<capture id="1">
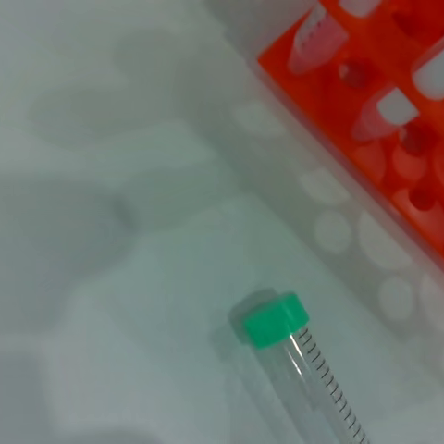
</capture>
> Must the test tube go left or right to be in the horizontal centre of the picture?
Left
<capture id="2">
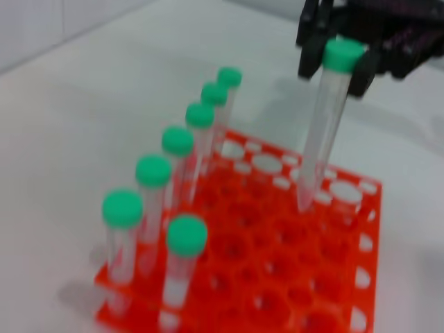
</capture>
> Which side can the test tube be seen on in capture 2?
Left
